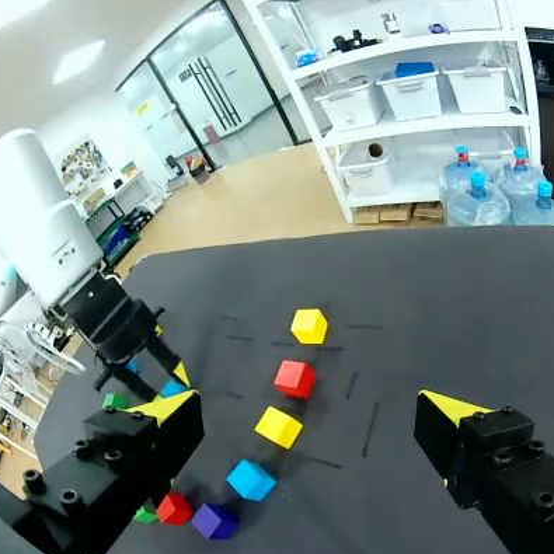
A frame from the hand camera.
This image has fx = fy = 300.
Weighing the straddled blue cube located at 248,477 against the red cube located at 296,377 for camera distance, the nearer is the straddled blue cube.
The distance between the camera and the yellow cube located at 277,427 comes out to 26.6 cm.
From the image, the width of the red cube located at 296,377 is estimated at 3.9 cm.
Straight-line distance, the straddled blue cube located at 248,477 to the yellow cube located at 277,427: 6.0 cm.
